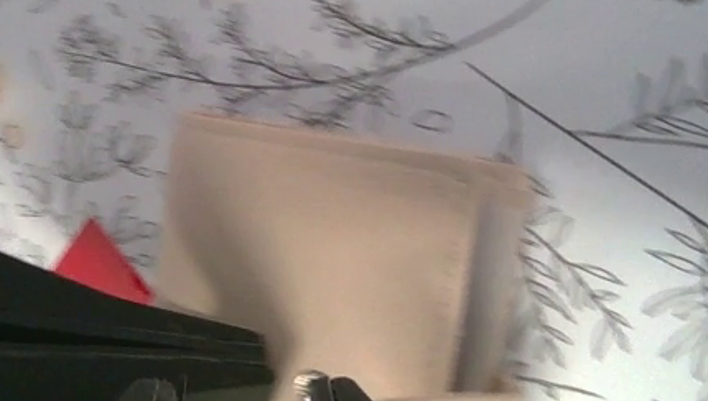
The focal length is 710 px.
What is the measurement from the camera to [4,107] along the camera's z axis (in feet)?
0.655

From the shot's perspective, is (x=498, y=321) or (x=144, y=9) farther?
(x=144, y=9)

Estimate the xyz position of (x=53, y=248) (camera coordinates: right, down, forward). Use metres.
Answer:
(-0.087, 0.014, 0.196)

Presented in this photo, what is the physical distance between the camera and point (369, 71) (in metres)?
0.155

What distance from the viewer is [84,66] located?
185mm

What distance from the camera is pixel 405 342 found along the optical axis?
0.469 feet

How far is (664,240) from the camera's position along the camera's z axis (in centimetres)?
13.7

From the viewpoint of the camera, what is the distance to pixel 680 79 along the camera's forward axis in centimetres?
13.3

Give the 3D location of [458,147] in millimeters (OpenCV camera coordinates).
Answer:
(21, -11, 149)

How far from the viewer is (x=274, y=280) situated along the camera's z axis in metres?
0.150

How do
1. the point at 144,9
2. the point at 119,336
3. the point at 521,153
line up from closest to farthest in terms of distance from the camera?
the point at 119,336
the point at 521,153
the point at 144,9

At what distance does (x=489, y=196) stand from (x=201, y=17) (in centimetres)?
8.2

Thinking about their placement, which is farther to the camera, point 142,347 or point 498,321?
point 498,321

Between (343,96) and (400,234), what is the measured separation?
36 mm

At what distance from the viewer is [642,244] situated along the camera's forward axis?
138 millimetres

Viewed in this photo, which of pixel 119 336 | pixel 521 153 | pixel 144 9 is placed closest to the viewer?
pixel 119 336

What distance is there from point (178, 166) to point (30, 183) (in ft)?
0.214

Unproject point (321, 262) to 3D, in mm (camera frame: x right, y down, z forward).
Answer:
(-7, 12, 146)

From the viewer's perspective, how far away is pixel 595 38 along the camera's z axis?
137 mm

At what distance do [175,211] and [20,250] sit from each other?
71 mm

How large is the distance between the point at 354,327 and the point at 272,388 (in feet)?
0.067

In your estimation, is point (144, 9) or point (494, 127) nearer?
point (494, 127)
